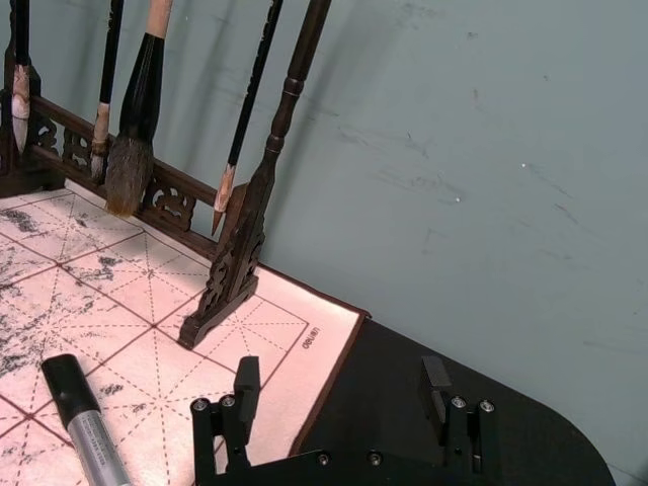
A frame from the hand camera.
Input: The point at [448, 235] vs the point at [125, 444]: how much deeper into the scene is the first?
Output: 0.162 meters
Input: The point at [188, 97] vs the point at [482, 53]: how much deeper into the scene is the first?
Output: 0.083 meters
Input: The point at [64, 70] vs the point at [136, 449]: how much deeper into the scene is the first?
Output: 0.220 meters
Input: Give me the range from the camera to the point at [332, 143].
Output: 0.391 meters
Input: The point at [64, 70] from the point at [448, 235], distance?
Output: 0.460 meters
Input: How far is the point at [332, 143] located from the point at [136, 449]?
Output: 0.296 meters
Input: Could you work out the distance between the point at [188, 97] and the point at [482, 53]?
Output: 0.286 meters
